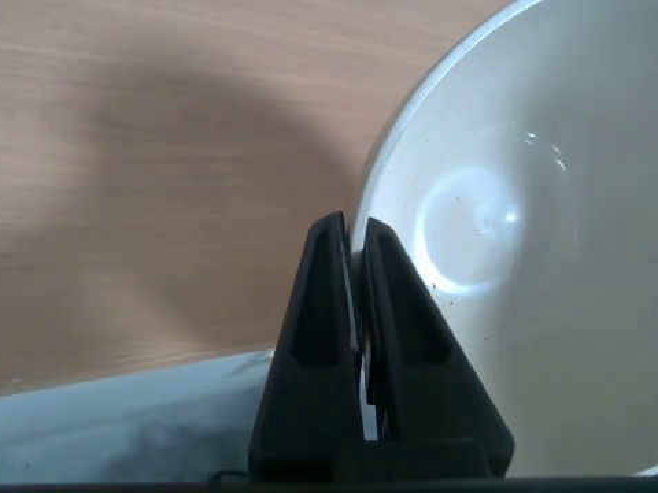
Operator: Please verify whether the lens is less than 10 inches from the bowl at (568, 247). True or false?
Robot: True.
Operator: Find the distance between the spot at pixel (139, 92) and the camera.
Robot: 8.2 inches.
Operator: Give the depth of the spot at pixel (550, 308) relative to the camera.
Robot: 6.6 inches.
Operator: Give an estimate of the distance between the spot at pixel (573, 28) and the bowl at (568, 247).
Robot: 3.0 inches.
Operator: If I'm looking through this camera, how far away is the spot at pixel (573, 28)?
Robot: 5.0 inches.
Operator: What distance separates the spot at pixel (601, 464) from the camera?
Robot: 5.4 inches.
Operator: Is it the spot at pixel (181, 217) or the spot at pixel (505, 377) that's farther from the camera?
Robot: The spot at pixel (181, 217).
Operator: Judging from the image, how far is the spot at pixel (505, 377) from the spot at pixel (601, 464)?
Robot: 1.5 inches.
